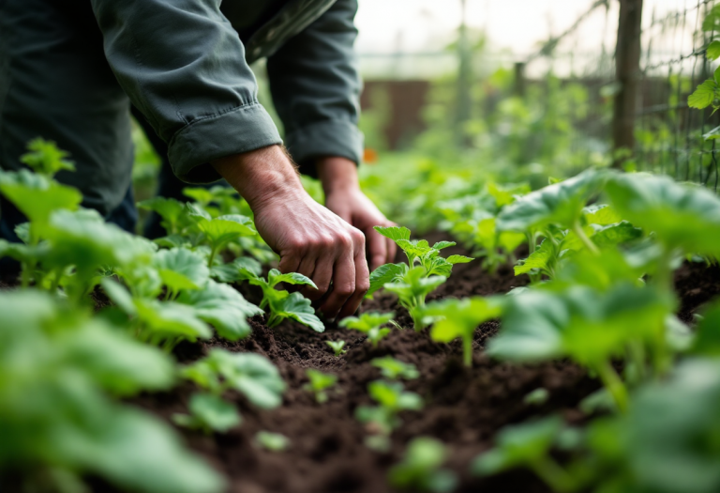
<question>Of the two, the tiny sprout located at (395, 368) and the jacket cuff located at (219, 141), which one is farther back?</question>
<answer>jacket cuff</answer>
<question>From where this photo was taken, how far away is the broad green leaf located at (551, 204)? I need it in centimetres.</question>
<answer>71.0</answer>
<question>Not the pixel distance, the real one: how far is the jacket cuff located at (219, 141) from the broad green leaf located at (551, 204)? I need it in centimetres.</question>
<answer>40.5</answer>
